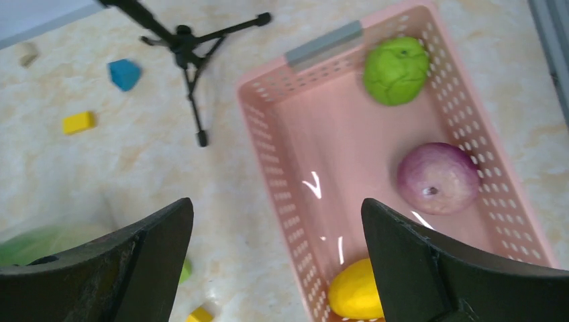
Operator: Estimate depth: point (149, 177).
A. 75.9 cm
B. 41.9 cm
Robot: B. 41.9 cm
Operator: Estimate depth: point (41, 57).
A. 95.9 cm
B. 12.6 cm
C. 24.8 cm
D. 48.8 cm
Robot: D. 48.8 cm
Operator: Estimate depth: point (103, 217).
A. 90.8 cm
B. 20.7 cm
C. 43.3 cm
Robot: C. 43.3 cm
